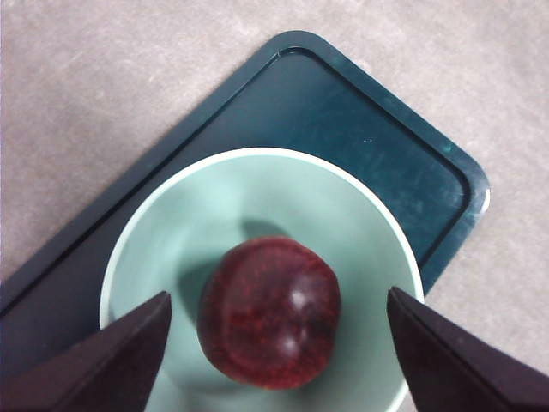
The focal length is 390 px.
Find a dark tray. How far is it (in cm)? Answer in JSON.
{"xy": [360, 120], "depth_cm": 24.2}
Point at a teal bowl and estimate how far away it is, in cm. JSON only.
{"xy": [172, 223], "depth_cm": 18.4}
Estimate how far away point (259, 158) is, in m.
0.179
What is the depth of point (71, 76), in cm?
23.3
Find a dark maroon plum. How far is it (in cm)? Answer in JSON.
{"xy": [270, 313], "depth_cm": 15.1}
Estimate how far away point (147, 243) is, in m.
0.170
